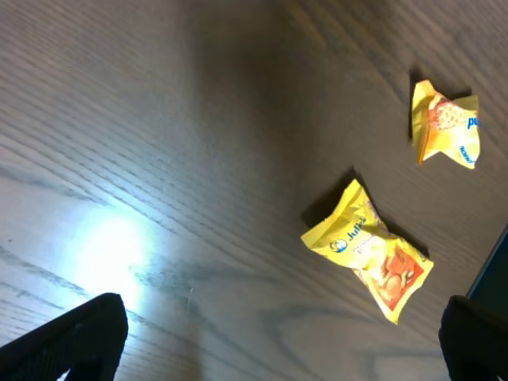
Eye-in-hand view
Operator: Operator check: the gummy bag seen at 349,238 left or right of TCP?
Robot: right
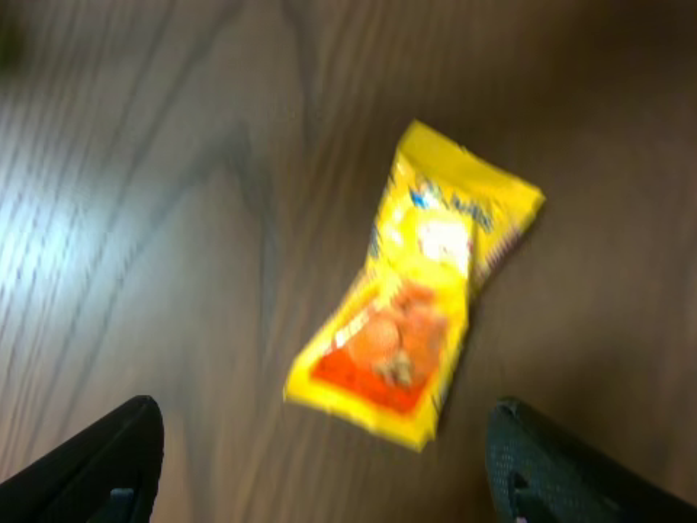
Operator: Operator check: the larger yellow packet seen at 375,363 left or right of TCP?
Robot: right
